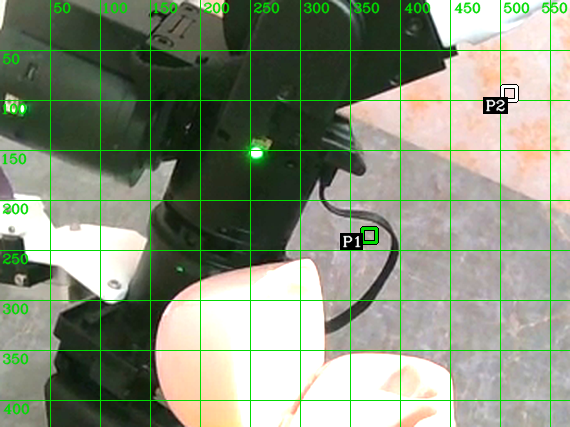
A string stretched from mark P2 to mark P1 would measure 25.9 centimetres.
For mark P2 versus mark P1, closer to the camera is mark P1.
